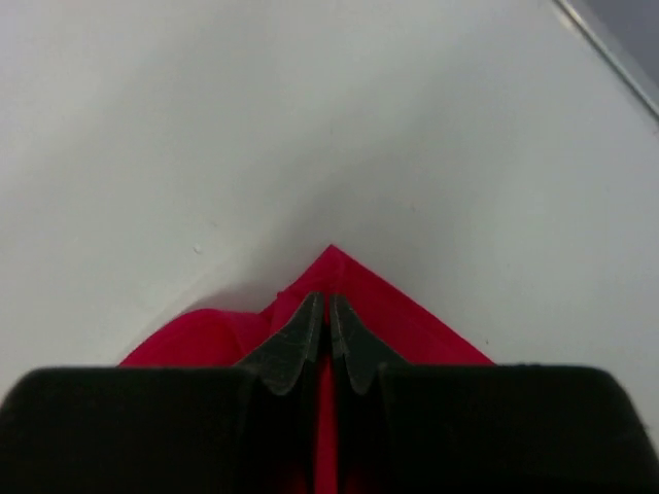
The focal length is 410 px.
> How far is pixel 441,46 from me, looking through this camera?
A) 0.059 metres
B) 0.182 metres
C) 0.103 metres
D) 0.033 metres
B
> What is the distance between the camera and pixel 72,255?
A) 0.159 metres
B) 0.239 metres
A
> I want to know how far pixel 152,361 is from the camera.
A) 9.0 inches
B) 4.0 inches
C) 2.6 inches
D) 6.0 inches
D
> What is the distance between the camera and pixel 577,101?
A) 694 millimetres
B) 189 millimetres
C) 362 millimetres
B
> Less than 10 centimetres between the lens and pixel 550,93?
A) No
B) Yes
A
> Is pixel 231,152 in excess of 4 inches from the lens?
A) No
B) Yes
B
